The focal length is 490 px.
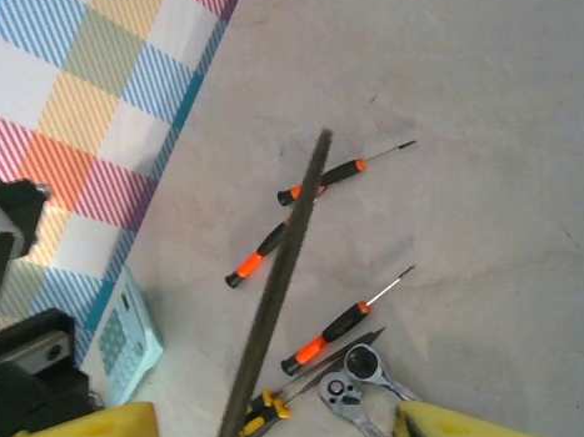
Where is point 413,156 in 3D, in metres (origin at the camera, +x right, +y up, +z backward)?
(0.099, 0.051, -0.413)

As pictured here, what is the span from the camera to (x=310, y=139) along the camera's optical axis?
1.648 feet

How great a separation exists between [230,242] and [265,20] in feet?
0.95

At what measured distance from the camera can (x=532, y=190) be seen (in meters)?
0.34

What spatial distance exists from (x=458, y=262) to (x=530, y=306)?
0.06 meters

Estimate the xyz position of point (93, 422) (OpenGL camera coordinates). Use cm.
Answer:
(-3.3, -3.4, -7.8)

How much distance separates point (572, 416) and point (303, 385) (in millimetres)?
203

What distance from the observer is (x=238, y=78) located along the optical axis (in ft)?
2.07

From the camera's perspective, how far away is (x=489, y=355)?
0.32 metres

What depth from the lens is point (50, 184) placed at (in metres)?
0.66

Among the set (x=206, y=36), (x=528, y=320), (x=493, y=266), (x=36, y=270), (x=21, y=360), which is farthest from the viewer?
(x=206, y=36)

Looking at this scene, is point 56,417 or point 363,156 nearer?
point 56,417

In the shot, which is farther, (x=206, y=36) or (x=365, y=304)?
(x=206, y=36)

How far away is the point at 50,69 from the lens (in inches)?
24.33

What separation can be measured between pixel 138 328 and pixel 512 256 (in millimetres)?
415

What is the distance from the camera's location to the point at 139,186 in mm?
741

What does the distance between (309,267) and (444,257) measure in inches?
5.08

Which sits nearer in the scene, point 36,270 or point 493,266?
point 493,266

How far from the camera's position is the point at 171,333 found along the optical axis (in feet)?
1.84

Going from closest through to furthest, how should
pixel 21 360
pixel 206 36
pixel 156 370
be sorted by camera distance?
pixel 21 360 < pixel 156 370 < pixel 206 36

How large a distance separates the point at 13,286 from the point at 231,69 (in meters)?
0.43

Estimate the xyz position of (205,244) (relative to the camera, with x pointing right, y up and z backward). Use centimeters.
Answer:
(-10.1, -3.0, -57.0)

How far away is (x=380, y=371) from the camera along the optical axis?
0.35 meters
